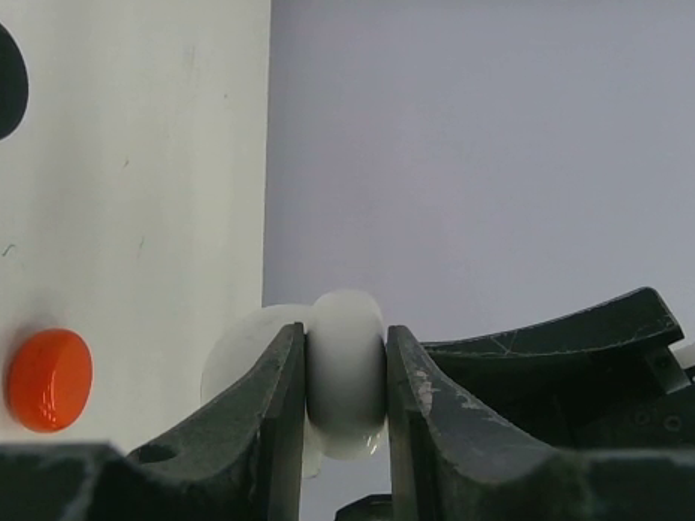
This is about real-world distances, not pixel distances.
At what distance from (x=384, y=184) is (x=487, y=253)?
0.170m

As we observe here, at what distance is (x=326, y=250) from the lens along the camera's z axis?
817 millimetres

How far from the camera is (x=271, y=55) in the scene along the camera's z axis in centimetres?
81.7

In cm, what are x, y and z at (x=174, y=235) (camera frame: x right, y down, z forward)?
(-13.5, -2.0, 45.4)

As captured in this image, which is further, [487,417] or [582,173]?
[582,173]

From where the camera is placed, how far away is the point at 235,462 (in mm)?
68

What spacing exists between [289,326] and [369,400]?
2.6 centimetres

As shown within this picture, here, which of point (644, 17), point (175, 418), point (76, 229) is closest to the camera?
point (76, 229)

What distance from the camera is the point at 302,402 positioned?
130mm

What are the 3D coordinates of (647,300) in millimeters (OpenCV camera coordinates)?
(107, 14, 205)

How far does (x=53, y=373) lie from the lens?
10.50 inches

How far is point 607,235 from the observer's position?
0.778 m

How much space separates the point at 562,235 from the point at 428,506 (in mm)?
769

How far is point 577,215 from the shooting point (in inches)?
30.77

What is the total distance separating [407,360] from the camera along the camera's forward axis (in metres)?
0.114

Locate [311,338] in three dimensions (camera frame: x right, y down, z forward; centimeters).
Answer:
(-0.9, 1.9, 14.2)

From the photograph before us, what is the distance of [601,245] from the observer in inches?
30.70

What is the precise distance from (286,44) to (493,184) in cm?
34.9

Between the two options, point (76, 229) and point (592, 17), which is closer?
point (76, 229)

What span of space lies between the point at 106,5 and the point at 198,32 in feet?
0.520

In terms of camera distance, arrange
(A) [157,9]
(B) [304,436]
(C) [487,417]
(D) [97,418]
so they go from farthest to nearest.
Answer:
(A) [157,9]
(D) [97,418]
(B) [304,436]
(C) [487,417]

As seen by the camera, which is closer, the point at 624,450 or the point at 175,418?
the point at 624,450

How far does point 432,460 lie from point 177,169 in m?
0.423
